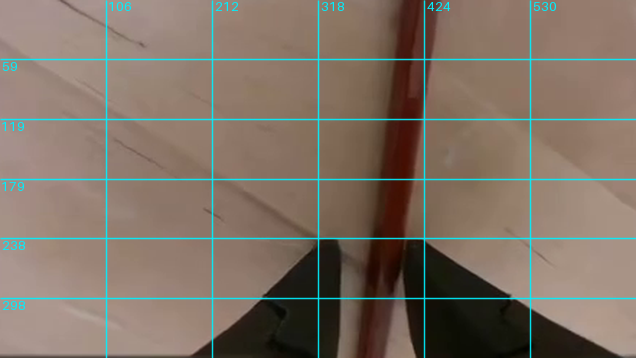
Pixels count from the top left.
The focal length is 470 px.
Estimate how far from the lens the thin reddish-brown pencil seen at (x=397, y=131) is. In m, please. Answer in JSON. {"value_m": 0.083}
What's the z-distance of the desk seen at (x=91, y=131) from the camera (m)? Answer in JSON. {"value_m": 0.084}
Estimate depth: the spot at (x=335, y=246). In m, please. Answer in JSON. {"value_m": 0.096}
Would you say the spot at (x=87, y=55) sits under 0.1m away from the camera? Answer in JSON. {"value": true}
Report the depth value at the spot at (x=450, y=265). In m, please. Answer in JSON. {"value_m": 0.089}
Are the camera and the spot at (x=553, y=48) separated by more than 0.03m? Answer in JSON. {"value": true}
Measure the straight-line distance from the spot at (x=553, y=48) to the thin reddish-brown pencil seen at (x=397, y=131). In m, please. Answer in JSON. {"value_m": 0.030}
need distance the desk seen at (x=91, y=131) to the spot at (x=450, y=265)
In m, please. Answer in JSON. {"value_m": 0.071}
